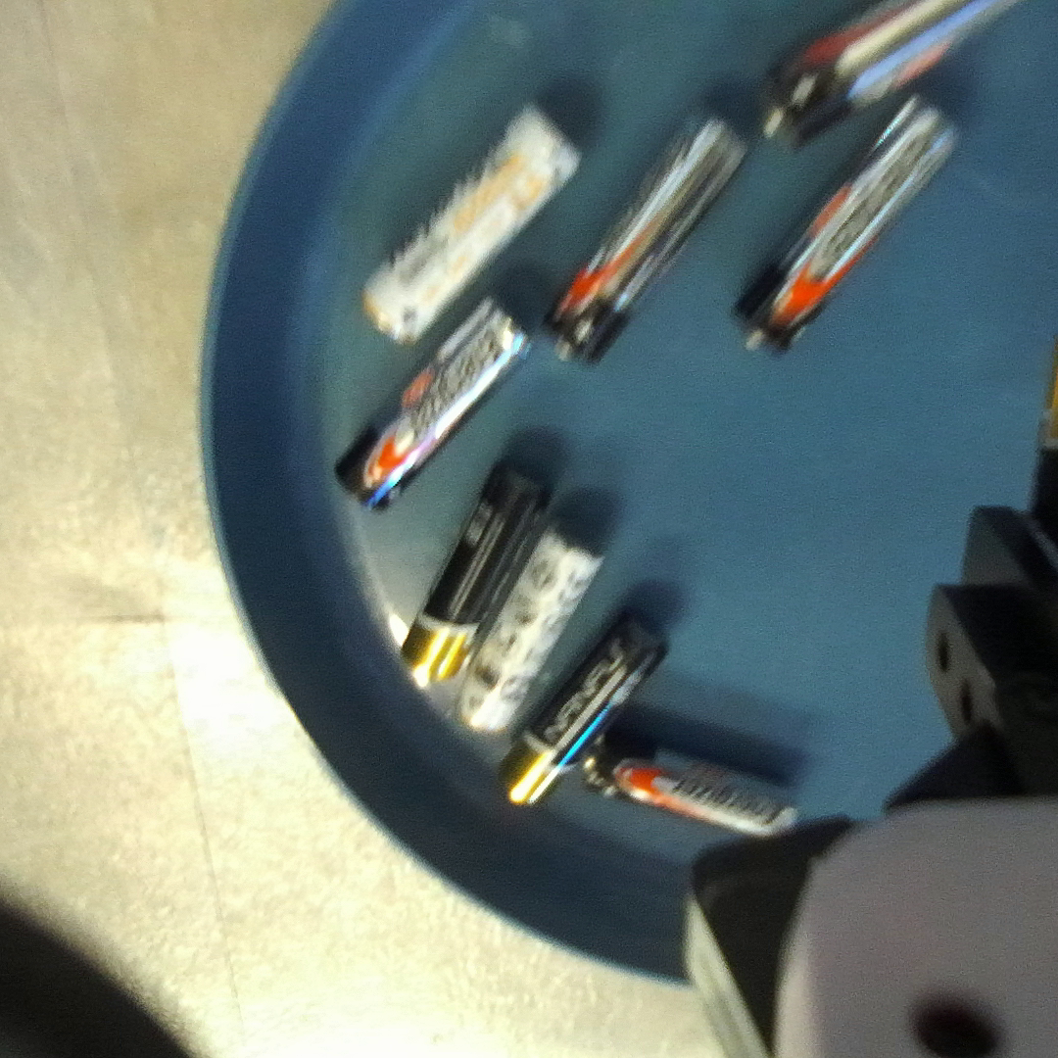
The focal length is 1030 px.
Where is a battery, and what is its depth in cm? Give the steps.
Location: (528, 167)
Endpoints: (376, 324), (557, 130)
Size in the image = sqrt((557 - 376)^2 + (324 - 130)^2) = 265 px
Physical size ≈ 5.0 cm
Distance from the camera = focal length * physical size / size in the image = 1030 * 5.0 / 265 = 19.4 cm
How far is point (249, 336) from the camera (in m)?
0.200
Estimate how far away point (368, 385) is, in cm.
21.9
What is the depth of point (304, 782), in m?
0.259
